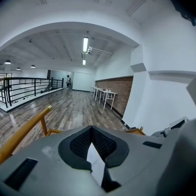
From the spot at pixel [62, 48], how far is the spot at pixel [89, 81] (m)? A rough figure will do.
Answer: 3.7m
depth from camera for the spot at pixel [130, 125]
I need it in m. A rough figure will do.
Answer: 1.3m
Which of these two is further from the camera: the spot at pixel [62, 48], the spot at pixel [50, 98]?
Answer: the spot at pixel [62, 48]
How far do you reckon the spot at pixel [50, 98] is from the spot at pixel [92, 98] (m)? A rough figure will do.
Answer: 2.5m
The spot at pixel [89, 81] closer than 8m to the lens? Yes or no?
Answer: yes
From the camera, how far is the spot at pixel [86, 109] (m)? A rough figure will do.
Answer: 2.1m
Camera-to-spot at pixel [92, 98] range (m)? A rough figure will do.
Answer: 3.8m
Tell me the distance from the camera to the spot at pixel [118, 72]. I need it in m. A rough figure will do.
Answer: 2.2m
